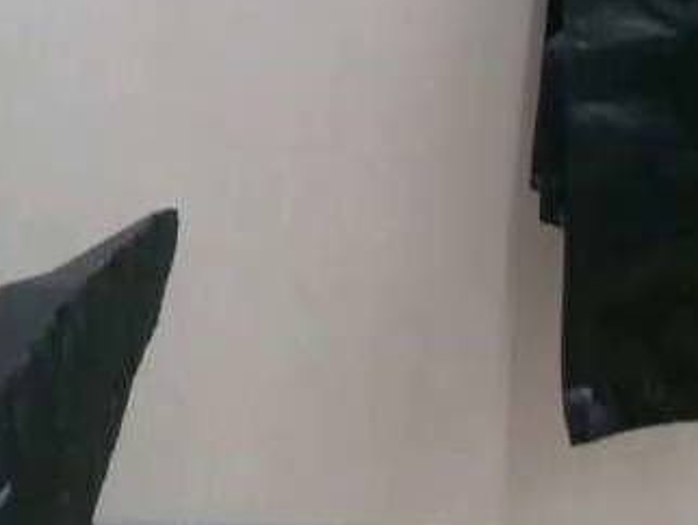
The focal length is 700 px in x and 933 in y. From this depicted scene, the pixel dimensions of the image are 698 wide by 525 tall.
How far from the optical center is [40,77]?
21.68 inches

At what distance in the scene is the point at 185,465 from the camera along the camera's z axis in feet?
2.225

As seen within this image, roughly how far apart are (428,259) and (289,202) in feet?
0.407

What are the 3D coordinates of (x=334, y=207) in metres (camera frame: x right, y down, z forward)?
(-0.011, -0.035, 0.587)

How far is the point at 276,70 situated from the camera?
0.548m

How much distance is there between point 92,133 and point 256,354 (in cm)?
19.7

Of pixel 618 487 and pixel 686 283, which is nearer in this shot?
pixel 686 283

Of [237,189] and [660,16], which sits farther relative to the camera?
[237,189]

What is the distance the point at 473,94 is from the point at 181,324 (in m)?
0.293

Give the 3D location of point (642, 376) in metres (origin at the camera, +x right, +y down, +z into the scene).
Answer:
(0.214, 0.062, 0.498)

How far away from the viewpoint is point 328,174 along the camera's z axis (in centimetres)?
57.7

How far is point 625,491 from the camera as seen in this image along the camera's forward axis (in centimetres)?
68.5

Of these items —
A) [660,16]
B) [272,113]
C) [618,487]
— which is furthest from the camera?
[618,487]

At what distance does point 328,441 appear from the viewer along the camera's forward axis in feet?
2.192

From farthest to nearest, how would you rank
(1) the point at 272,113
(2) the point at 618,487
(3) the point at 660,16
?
(2) the point at 618,487
(1) the point at 272,113
(3) the point at 660,16

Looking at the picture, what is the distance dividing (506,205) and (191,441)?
33.4 cm

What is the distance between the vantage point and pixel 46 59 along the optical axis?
0.546 m

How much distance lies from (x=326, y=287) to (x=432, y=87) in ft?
0.524

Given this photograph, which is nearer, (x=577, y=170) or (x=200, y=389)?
(x=577, y=170)

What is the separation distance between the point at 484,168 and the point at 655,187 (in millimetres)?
148

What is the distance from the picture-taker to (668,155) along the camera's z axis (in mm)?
460

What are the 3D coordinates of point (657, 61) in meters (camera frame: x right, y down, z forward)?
(0.204, -0.099, 0.446)

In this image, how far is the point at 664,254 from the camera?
477 mm
